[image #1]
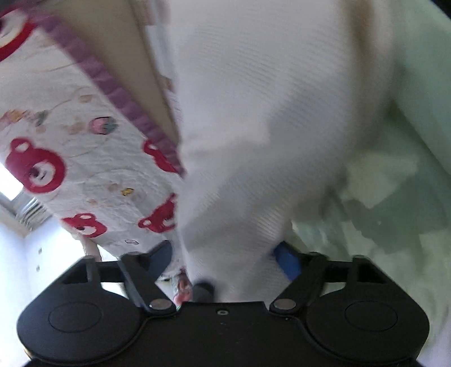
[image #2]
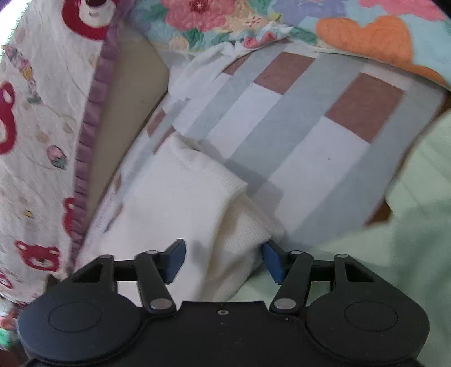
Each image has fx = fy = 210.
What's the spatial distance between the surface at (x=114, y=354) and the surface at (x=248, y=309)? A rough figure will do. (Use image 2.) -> Approx. 39 mm
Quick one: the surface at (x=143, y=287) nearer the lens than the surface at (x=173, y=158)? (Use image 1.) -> Yes
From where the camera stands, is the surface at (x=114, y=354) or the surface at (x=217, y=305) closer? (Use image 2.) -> The surface at (x=114, y=354)
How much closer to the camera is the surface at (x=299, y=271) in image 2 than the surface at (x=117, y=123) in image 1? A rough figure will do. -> 450 mm
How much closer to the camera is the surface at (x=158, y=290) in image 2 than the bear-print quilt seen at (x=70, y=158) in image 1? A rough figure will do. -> 451 mm
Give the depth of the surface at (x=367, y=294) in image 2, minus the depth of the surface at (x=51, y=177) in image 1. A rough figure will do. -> -464 mm
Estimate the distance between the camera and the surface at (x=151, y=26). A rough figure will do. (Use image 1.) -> Approx. 323 mm
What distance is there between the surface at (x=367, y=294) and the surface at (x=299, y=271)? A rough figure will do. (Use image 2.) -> Approx. 30 mm
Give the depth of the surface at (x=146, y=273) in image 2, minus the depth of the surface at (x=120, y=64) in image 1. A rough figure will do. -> -344 mm
